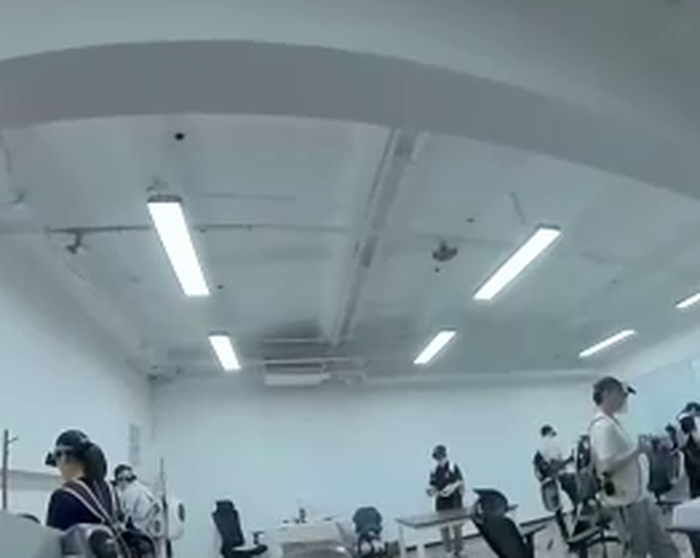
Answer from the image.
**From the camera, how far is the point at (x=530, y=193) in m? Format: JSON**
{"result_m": 3.68}

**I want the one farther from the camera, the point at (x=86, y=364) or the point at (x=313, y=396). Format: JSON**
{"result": "point at (x=313, y=396)"}

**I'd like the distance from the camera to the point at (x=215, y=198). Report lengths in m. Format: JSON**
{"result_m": 3.30}

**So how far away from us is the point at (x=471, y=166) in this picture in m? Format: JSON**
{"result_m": 3.39}

